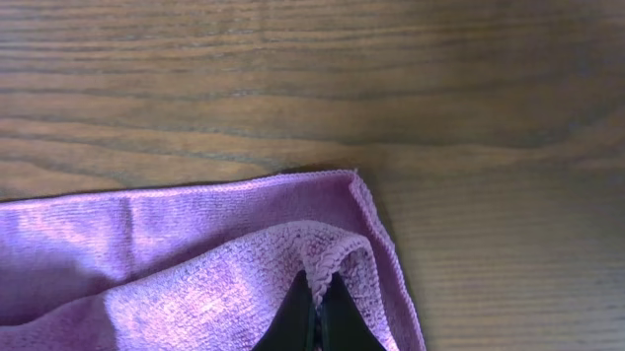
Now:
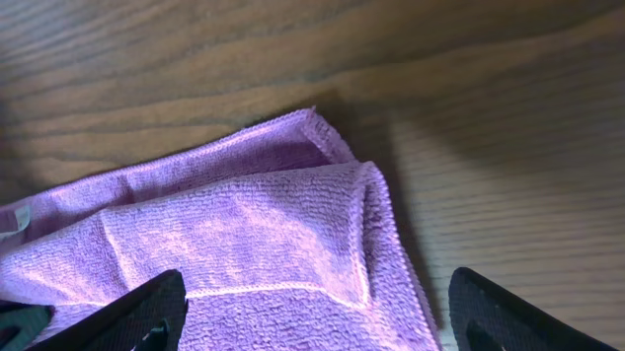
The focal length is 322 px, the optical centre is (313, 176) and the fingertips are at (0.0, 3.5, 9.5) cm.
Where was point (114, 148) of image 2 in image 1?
[121, 166]
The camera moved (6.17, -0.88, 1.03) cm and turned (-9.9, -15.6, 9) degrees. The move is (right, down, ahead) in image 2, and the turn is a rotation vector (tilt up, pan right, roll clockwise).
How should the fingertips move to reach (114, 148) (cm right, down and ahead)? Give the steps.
In image 1: (121, 166)
Lens distortion: small
With the camera's turn undone = (121, 166) rotated by (9.9, 15.6, -9) degrees = (220, 135)
Disparity in x = 220 - 114 = 106 px
Pixels from centre = 220 - 313 = -93 px
Depth = (focal length * move right - pixels from centre * move ahead) / disparity = (322 * 6.17 - (-93) * 1.03) / 106 = (1986.74 - (-95.79)) / 106 = 2082.53 / 106 = 19.6 cm
Right of the camera = (x - centre x) * depth / focal length = (114 - 313) * 19.6 / 322 = -12.1 cm
Down from the camera = (y - centre y) * depth / focal length = (148 - 176) * 19.6 / 322 = -1.7 cm
Offset = (right, down, depth) - fingertips = (-12.1, -1.7, 19.6) - (0.0, 3.5, 9.5) = (-12.1, -5.2, 10.1) cm
Between the fingers? no
